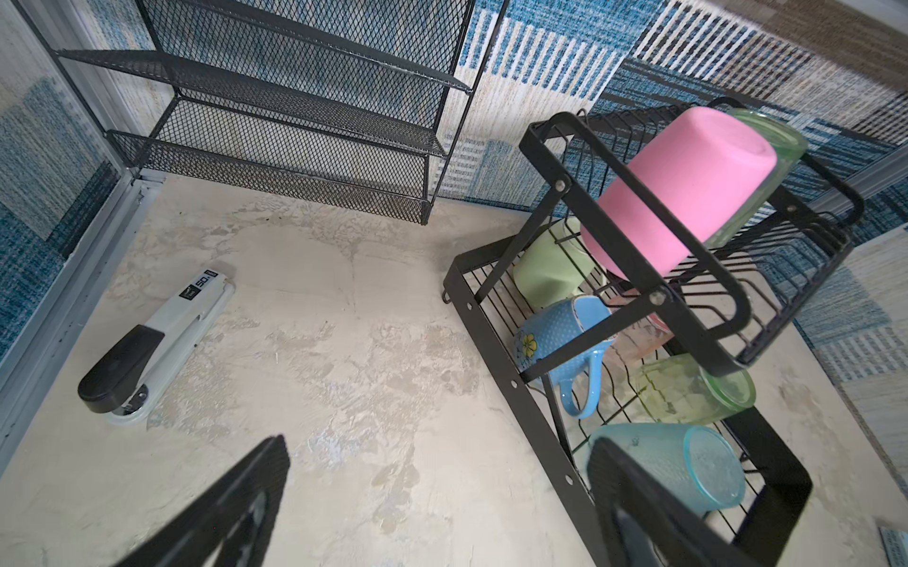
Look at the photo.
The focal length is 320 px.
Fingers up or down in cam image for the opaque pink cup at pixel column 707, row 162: Up.
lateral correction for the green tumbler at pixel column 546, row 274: Right.
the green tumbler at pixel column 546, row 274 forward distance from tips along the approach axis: 309 mm.
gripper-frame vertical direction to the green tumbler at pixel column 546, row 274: Down.
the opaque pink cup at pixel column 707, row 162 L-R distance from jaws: Right: 162 mm.
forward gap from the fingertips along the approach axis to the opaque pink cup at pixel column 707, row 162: 136 mm.
